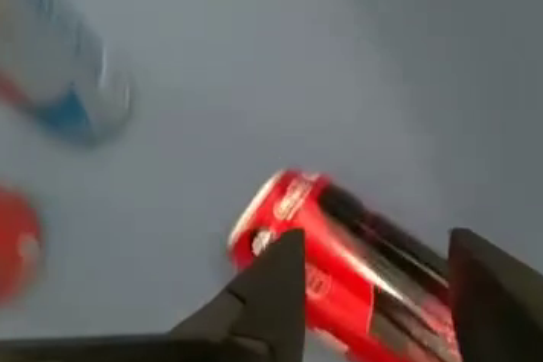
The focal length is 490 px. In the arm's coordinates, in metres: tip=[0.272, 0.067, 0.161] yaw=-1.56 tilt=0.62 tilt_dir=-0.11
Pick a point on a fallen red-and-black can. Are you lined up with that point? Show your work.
Fallen red-and-black can: pixel (353, 289)
Going straight down, the gripper lands at: (346, 269)
Offset right in the image ≈ 0.003 m
Offset up in the image ≈ -0.006 m
Image right, in the arm's axes = (cos(yaw), sin(yaw)) = (cos(-1.56), sin(-1.56)) = (0.011, -1.000)
Image up, in the arm's axes = (-sin(yaw), cos(yaw)) = (1.000, 0.011)
Move = offset right × image right + offset up × image up = 0.003 × (0.011, -1.000) + (-0.006) × (1.000, 0.011) = (-0.006, -0.003) m
Goal = tip + move = (0.272, 0.067) + (-0.006, -0.003) = (0.266, 0.064) m
Length of the move = √((-0.006)² + (-0.003)²) = 0.007 m
Lined up (within 0.02 m)? 0.007 < 0.02, so yes
